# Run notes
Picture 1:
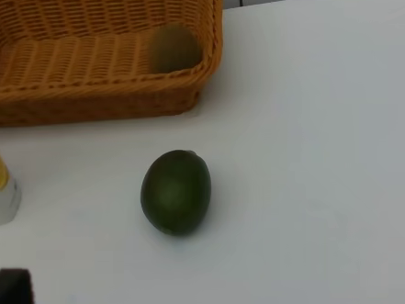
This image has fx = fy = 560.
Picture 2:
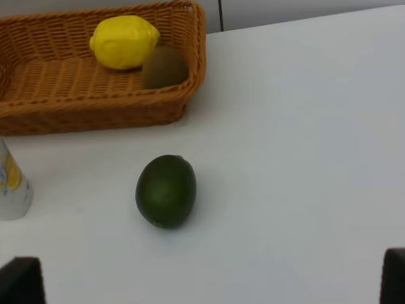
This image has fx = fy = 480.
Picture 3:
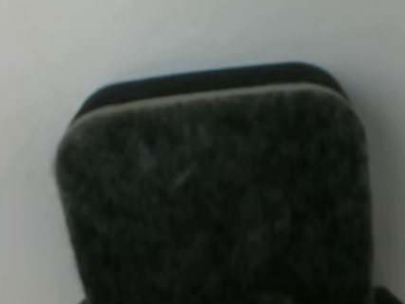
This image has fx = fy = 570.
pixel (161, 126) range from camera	8.8 cm
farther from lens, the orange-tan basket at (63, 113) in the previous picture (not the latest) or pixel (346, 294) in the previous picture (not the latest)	The orange-tan basket at (63, 113) in the previous picture (not the latest)
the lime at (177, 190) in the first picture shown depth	43.0 cm
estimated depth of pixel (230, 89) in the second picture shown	58.3 cm
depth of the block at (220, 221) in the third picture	9.3 cm
